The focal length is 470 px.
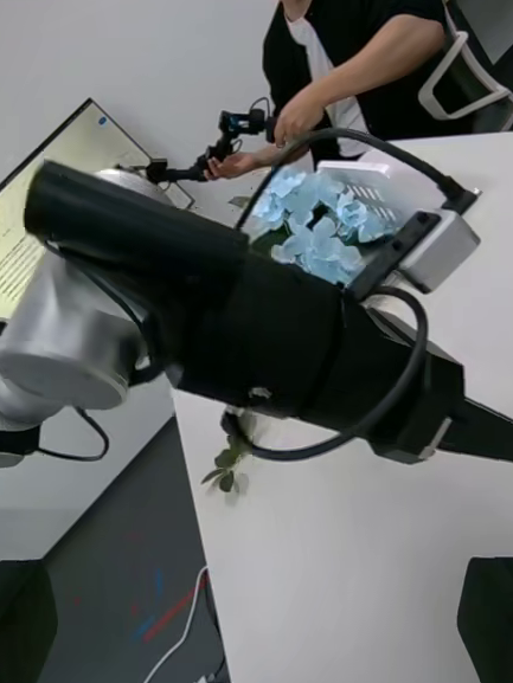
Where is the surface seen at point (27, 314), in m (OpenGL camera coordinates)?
(-0.103, 0.012, -0.207)

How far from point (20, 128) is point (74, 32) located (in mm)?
471

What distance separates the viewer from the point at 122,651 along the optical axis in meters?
1.79

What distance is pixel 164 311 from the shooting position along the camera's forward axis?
0.715ft

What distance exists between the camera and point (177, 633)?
1.63m

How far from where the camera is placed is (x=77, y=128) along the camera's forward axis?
2.03 meters

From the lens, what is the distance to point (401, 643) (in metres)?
0.37

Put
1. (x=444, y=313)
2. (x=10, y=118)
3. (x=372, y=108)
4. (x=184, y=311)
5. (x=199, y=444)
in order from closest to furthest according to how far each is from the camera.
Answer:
(x=184, y=311) → (x=444, y=313) → (x=199, y=444) → (x=372, y=108) → (x=10, y=118)

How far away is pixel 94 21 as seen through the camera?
6.503 ft

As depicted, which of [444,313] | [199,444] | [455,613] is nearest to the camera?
[455,613]

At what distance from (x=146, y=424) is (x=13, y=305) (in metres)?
1.16

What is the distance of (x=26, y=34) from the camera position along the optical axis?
1.93 m

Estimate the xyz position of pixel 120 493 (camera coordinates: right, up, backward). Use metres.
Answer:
(-0.796, -0.887, -2.695)

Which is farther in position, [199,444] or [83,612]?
[83,612]

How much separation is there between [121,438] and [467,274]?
2.50 metres

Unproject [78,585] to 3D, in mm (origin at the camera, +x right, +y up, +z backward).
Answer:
(-918, -1262, -2362)

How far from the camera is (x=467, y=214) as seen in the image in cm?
64.8

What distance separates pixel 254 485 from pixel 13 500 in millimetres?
2610

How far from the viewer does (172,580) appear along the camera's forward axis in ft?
6.04

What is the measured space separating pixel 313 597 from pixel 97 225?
41.1 centimetres

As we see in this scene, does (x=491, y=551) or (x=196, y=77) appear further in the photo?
(x=196, y=77)

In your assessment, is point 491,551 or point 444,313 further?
point 444,313

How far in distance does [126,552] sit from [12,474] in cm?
89.6
